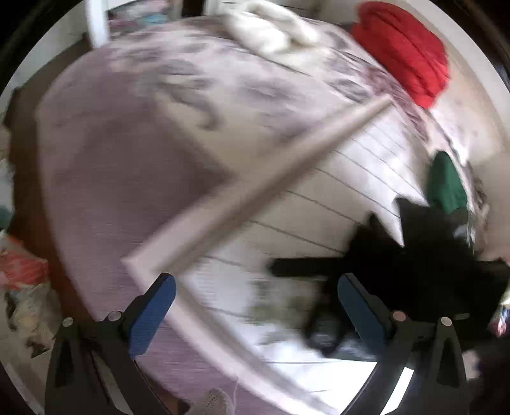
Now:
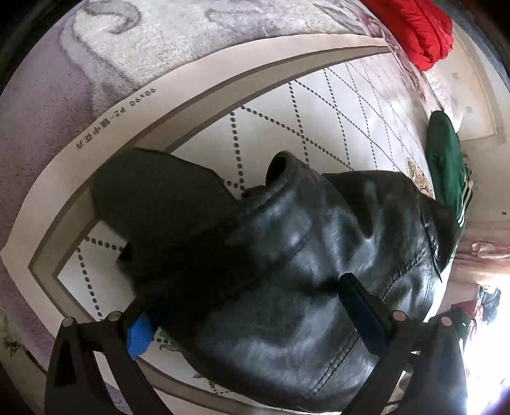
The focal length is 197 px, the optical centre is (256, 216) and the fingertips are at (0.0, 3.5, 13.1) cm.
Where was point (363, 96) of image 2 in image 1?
[363, 165]
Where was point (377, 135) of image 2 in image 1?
[374, 193]
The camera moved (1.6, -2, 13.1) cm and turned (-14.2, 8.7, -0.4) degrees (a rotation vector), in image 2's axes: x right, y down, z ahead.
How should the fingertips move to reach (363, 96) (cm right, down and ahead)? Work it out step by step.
In image 1: (363, 165)
Lens distortion: too large to triangulate
Depth by eye ≈ 20.2 cm
Right of the camera ≈ 14.6 cm
Down from the camera ≈ -16.4 cm
Offset = (right, down, depth) - fingertips = (14.6, -16.4, 20.2) - (0.0, 3.5, 13.1) = (14.6, -19.9, 7.1) cm
Between the fingers? no
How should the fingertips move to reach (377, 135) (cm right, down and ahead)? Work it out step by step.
In image 1: (374, 193)
Lens distortion: too large to triangulate
Depth by eye ≈ 21.1 cm
Right of the camera ≈ 16.3 cm
Down from the camera ≈ -10.9 cm
Offset = (right, down, depth) - fingertips = (16.3, -10.9, 21.1) - (0.0, 3.5, 13.1) = (16.3, -14.4, 8.0) cm
Between the fingers? no
